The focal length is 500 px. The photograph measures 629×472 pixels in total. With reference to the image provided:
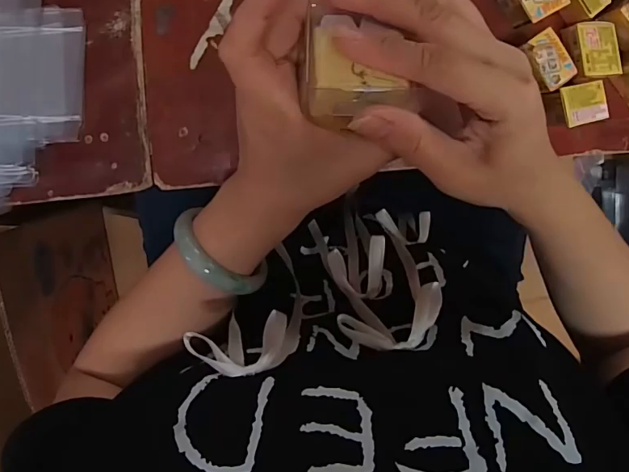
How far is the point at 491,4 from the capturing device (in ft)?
1.32

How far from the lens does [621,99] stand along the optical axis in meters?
0.41

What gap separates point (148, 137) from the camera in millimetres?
419

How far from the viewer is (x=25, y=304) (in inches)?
23.00

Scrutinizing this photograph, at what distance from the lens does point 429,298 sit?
0.30 metres

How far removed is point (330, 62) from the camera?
217 mm

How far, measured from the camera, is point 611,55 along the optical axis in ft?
1.23

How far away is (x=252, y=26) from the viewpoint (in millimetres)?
196

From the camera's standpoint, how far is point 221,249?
0.966 feet
